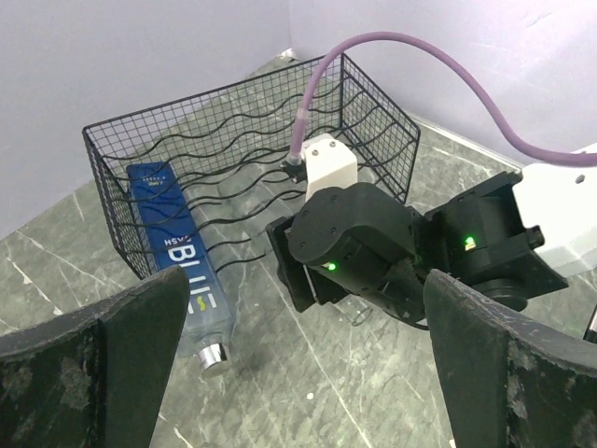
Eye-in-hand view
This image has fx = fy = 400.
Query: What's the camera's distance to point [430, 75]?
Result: approximately 27.4 inches
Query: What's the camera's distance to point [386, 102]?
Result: approximately 29.8 inches
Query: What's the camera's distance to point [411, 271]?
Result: approximately 10.5 inches
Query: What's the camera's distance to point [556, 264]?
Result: approximately 9.1 inches
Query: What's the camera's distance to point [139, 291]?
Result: approximately 4.6 inches
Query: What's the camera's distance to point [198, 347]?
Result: approximately 16.7 inches
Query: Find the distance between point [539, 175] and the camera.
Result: approximately 9.5 inches
